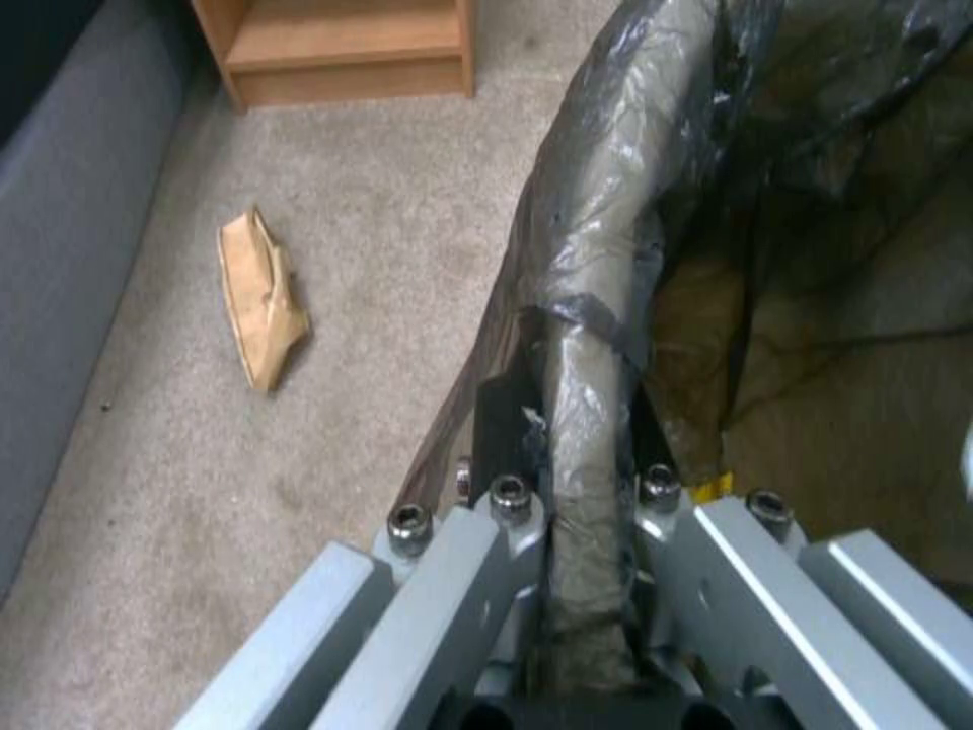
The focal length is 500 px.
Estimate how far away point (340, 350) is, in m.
0.602
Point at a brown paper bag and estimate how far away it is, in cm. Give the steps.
Position in the image: (260, 297)
Opposite edges: (240, 215), (283, 369)
Apparent span = sqrt((283 - 240)^2 + (369 - 215)^2) = 160 px
Physical span: about 18.6 cm
Depth = focal length * physical span / apparent span = 500 * 18.6 / 160 = 58.1 cm
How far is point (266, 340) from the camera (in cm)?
56.6
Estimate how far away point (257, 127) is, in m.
0.799
